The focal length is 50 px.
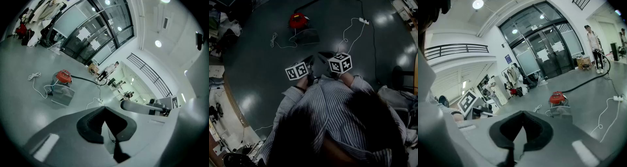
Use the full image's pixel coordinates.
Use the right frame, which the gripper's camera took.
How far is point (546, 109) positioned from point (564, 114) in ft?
2.01

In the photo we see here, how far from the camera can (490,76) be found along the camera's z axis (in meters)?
3.41

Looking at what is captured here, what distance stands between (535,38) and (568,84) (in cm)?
257.8

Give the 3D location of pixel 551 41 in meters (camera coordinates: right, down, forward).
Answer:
(1.401, -2.070, 1.963)

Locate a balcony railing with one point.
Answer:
(457, 49)

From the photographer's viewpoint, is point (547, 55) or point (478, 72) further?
point (478, 72)

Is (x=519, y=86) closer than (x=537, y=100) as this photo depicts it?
No

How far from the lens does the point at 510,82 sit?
2.62 metres

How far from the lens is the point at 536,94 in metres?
1.95

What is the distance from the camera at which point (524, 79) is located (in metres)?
2.43

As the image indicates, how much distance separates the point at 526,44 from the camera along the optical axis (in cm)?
242.0

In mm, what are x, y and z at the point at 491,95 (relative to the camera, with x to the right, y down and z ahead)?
(-1577, 615, 2468)

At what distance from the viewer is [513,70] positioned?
7.520 feet

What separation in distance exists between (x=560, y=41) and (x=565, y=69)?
4.670 feet

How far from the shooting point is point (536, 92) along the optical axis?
2042 millimetres

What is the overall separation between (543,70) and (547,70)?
0.20 metres

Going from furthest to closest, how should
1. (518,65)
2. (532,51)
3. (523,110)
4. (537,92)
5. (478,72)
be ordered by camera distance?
1. (478,72)
2. (518,65)
3. (532,51)
4. (537,92)
5. (523,110)

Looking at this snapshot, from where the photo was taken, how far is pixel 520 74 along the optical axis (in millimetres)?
2473
